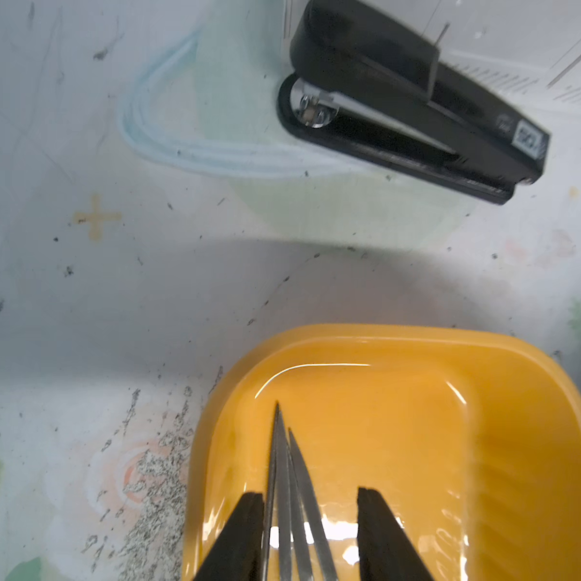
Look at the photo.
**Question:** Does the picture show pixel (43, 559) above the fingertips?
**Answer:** no

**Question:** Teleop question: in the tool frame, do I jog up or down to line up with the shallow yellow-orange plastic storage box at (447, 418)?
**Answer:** down

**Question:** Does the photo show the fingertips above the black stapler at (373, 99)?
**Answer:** no

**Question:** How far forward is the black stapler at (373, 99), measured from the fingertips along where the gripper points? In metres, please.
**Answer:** 0.117 metres

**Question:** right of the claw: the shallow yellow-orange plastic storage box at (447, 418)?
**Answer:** yes

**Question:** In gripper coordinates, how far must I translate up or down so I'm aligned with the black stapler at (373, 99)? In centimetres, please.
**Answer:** up by 10.2 centimetres

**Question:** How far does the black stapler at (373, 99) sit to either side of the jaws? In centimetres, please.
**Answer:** right by 3.0 centimetres

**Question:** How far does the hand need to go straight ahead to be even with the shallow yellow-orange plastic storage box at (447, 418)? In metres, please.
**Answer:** 0.082 metres

